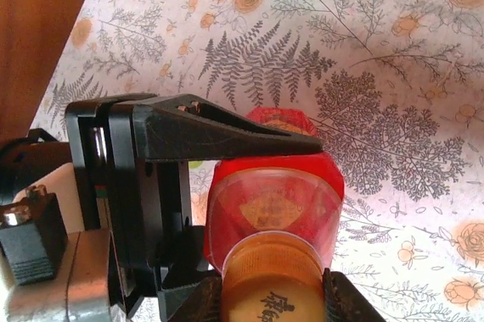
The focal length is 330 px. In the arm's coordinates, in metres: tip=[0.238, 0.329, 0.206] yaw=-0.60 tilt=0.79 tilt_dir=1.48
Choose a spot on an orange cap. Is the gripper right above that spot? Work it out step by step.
Orange cap: pixel (272, 313)
Spot straight below the gripper: (271, 291)
Gap right in the image ≈ 0.003 m
Gap up in the image ≈ -0.005 m
Image right, in the arm's axes = (cos(yaw), sin(yaw)) = (cos(-0.60), sin(-0.60)) = (0.825, -0.565)
Image up, in the arm's axes = (-sin(yaw), cos(yaw)) = (0.565, 0.825)
Move = gap right * image right + gap up * image up = 0.003 * (0.825, -0.565) + (-0.005) * (0.565, 0.825) = (0.000, -0.006) m
New position = tip + move = (0.238, 0.329) + (0.000, -0.006) = (0.238, 0.323) m
Length of the move = sqrt(0.000^2 + (-0.006)^2) = 0.006 m
Lined up (within 0.02 m)? 0.006 < 0.02, so yes
